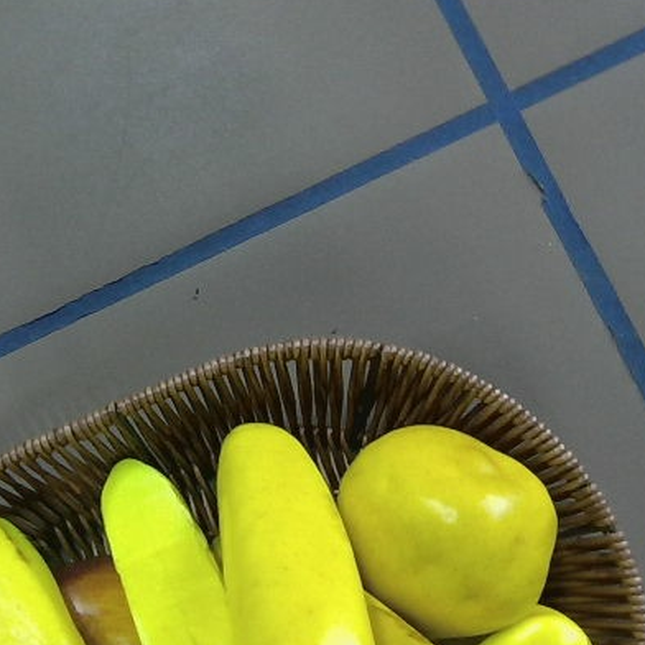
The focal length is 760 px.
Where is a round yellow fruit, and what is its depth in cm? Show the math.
Pixel: (450, 520)
Endpoints: (401, 614), (488, 448)
Apparent span = sqrt((488 - 401)**2 + (614 - 448)**2) = 187 px
Physical span ~ 6.7 cm
Distance from the camera = focal length * physical span / apparent span = 760 * 6.7 / 187 = 27.2 cm
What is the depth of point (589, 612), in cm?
28.6
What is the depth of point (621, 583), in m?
0.276
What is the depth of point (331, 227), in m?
0.343
